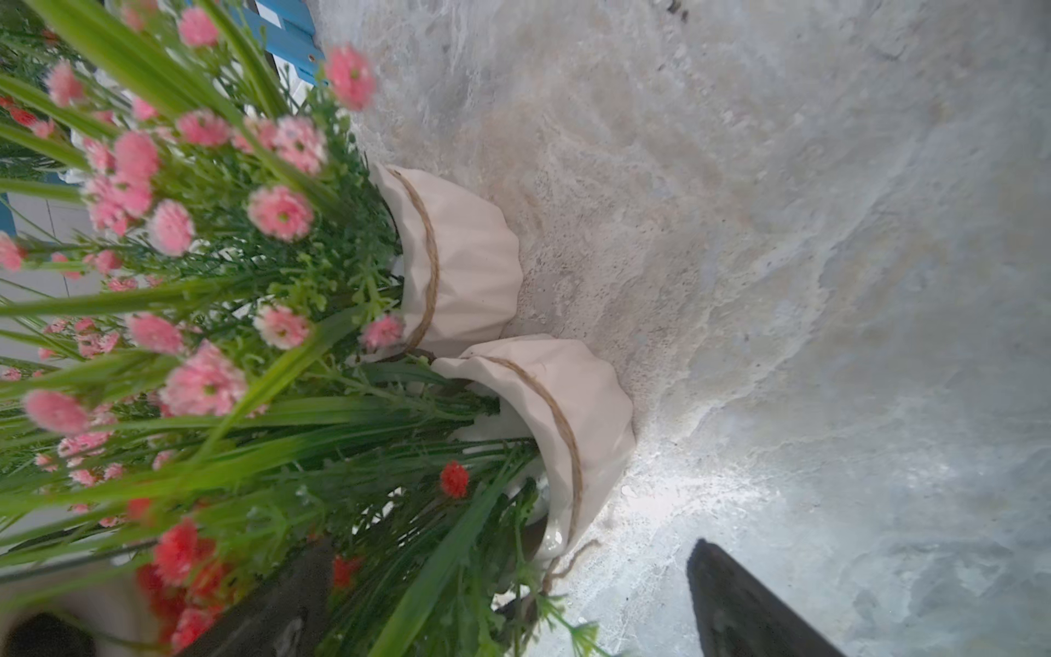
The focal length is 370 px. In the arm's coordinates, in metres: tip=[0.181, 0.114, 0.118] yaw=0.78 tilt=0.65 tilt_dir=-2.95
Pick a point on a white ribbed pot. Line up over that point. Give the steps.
White ribbed pot: at (457, 240)
Going straight down, the gripper lands at: (580, 482)
Error right in the image ≈ -0.061 m
Error up in the image ≈ 0.086 m
Image right, in the arm's axes = (cos(yaw), sin(yaw)) = (cos(0.78), sin(0.78)) = (0.711, 0.703)
Image up, in the arm's axes = (-sin(yaw), cos(yaw)) = (-0.703, 0.711)
Move = error right * image right + error up * image up = -0.061 * (0.711, 0.703) + 0.086 * (-0.703, 0.711) = (-0.104, 0.018) m
Target = tip + move = (0.181, 0.114) + (-0.104, 0.018) = (0.077, 0.132) m
Length of the move = sqrt((-0.104)^2 + 0.018^2) = 0.106 m
Lined up already (within 0.02 m)? 0.106 >= 0.02, so no
